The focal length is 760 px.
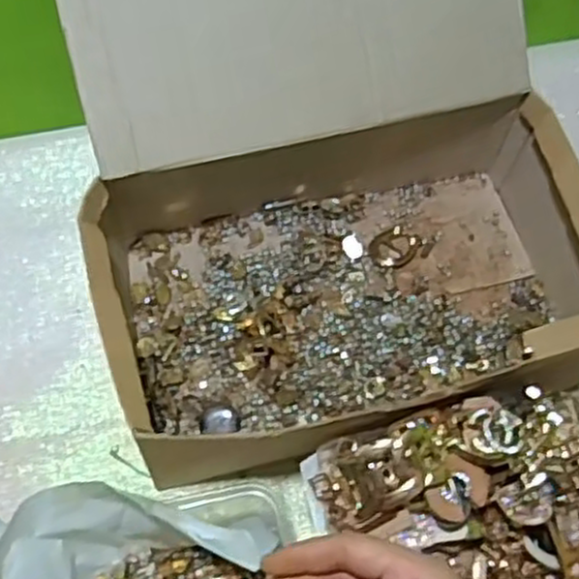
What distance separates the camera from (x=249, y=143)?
0.531 m

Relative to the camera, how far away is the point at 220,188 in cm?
59.2

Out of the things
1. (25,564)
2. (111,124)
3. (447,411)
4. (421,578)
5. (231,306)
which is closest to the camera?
(421,578)

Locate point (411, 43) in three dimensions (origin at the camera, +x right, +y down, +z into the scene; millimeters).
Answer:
(85, -172, 533)

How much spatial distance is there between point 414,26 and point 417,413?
0.879 ft

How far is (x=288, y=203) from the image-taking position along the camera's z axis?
24.45 inches

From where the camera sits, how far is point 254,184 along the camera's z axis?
596 millimetres

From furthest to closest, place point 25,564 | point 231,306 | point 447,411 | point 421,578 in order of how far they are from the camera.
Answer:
point 231,306 > point 447,411 > point 25,564 > point 421,578

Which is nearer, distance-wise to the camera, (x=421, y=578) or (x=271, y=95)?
(x=421, y=578)

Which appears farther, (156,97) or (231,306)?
(231,306)

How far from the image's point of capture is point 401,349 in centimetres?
56.1

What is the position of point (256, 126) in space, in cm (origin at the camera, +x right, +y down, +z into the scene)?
(-2.3, -11.4, 53.1)

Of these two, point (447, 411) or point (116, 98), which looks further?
point (116, 98)

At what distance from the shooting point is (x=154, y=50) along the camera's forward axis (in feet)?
1.683

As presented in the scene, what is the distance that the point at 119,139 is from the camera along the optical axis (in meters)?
0.505

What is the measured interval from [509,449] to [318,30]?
1.000ft

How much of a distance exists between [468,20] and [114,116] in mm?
254

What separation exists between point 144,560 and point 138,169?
0.248 metres

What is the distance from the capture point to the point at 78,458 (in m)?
0.524

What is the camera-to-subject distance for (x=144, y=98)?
1.682 feet

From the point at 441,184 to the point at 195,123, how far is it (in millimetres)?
228

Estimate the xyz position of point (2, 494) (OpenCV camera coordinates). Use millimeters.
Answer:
(-193, 137, 515)

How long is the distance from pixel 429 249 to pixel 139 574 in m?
0.325
